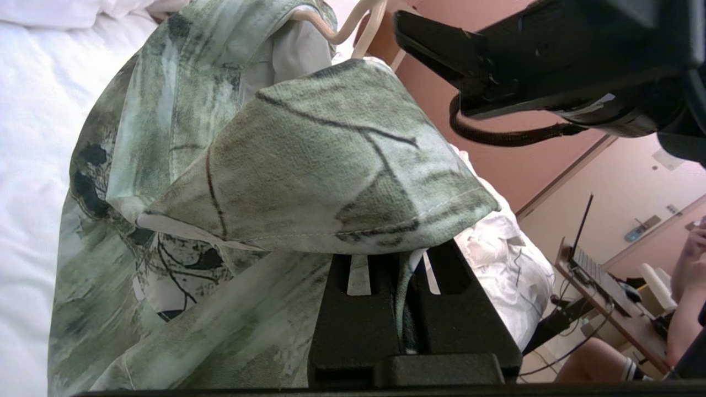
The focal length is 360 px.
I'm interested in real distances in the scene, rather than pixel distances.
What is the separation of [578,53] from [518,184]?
2.459 meters

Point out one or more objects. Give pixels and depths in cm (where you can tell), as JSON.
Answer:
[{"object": "seated person", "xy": [686, 309]}, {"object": "laptop", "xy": [590, 268], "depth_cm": 117.2}, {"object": "green-and-white printed shirt", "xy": [309, 182]}, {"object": "bench", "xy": [623, 314], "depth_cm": 100.7}]

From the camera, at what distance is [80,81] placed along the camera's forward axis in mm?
638

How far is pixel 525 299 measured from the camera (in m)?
1.167

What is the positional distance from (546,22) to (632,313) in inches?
46.56

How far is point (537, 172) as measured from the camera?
2.375 m

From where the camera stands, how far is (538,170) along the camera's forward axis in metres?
2.366

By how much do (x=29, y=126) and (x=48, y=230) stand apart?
0.196 metres

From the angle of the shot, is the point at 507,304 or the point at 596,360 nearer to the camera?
the point at 507,304

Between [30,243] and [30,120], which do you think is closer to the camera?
[30,243]

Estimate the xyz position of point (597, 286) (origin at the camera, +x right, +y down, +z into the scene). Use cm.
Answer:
(74.8, 24.9, 108.7)

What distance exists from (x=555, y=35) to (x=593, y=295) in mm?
1075

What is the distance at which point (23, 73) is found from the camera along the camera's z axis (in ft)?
1.878

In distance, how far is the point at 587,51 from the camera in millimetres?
191

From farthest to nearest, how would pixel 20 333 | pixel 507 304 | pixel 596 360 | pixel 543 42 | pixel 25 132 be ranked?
pixel 596 360 → pixel 507 304 → pixel 25 132 → pixel 20 333 → pixel 543 42

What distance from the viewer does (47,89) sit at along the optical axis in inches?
22.72

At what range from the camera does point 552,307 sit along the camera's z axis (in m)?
1.343

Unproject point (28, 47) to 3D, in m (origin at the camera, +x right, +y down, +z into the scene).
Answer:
(-0.569, -0.278, 0.625)
